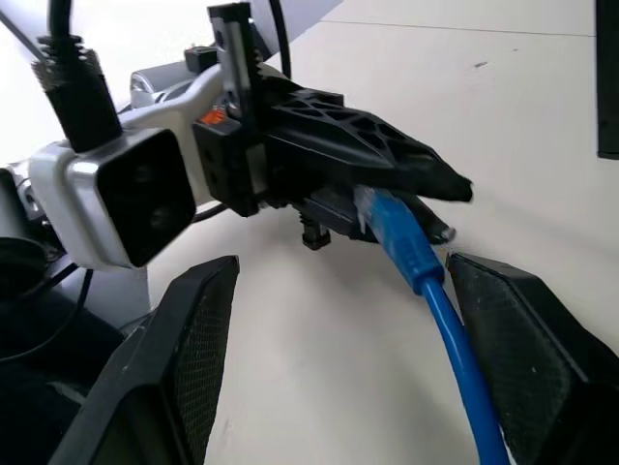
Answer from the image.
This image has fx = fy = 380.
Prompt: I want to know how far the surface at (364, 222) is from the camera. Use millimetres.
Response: The camera is 123 mm from the surface at (364, 222).

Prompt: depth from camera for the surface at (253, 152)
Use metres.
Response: Around 0.140 m.

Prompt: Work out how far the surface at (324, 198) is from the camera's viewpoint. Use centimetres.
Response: Roughly 14.2 cm from the viewpoint.

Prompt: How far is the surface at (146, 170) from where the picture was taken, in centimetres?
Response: Its depth is about 12.5 cm.

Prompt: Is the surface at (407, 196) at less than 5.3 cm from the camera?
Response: no

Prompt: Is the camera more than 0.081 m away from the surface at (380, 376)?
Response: yes

